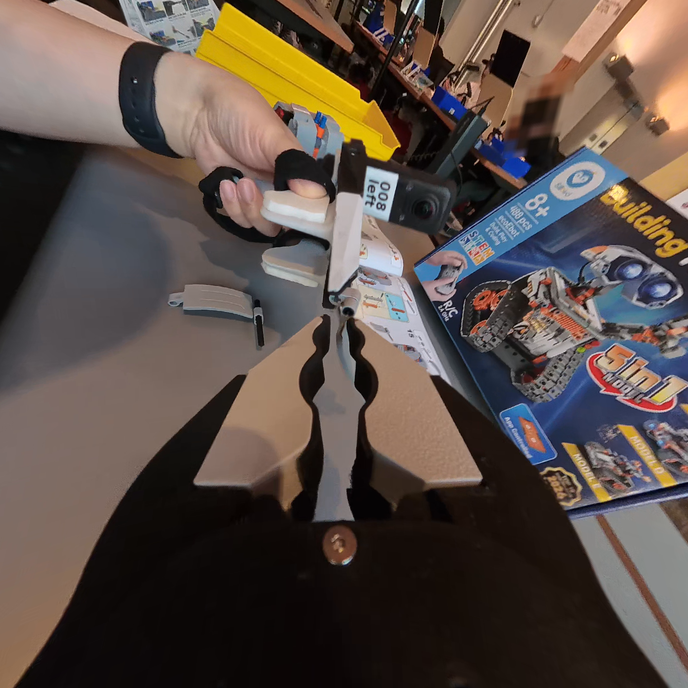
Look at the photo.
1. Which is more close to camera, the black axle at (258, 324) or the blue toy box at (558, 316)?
black axle
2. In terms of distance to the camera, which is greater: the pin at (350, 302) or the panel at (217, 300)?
panel
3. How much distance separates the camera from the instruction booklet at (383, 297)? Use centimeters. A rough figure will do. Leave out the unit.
36
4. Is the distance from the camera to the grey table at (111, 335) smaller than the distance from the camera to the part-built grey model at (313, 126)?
yep
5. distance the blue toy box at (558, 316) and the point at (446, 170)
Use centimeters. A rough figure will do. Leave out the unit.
55
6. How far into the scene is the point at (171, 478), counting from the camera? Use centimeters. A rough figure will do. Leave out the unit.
6
